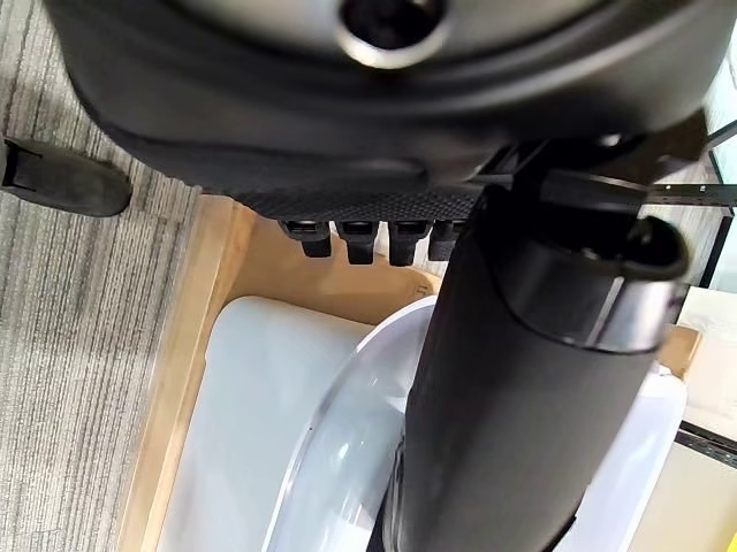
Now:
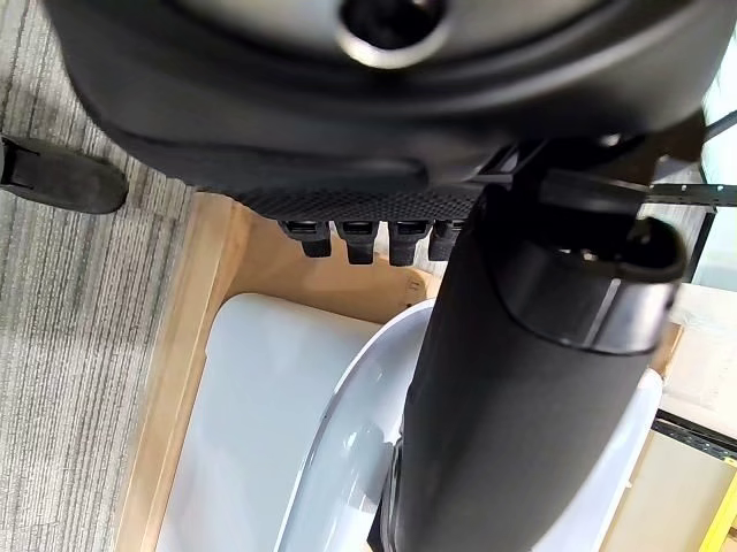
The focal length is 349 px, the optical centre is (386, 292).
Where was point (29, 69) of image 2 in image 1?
[33, 72]
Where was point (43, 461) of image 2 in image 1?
[44, 467]
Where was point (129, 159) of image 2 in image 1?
[133, 161]
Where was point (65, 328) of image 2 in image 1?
[67, 332]
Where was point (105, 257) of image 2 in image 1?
[108, 260]
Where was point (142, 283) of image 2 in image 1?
[145, 287]
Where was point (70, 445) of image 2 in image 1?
[72, 451]
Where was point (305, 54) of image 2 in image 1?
on the gripper
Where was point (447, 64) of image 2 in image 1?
on the gripper
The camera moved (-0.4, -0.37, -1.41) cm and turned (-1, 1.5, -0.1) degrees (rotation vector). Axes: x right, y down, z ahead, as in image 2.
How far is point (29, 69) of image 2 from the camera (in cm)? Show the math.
Same point in image 1: (33, 72)
Lens distortion: too large to triangulate
Depth ≈ 36.3 cm
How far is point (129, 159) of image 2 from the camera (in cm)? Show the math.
Same point in image 1: (133, 161)
Lens distortion: small
Corrected for the turn = (133, 161) rotated by (1, -1.5, 0.1) degrees = (117, 151)
Shift in x = 117 - 129 = -12 px
Pixels from centre = 117 - 386 = -269 px
Depth = (focal length × move right - pixels from centre × move ahead) / shift = (349 × (-0.4) - (-269) × (-1.41)) / (-12) = (-139.6 - 379.29) / (-12) = -518.89 / (-12) = 43.2 cm
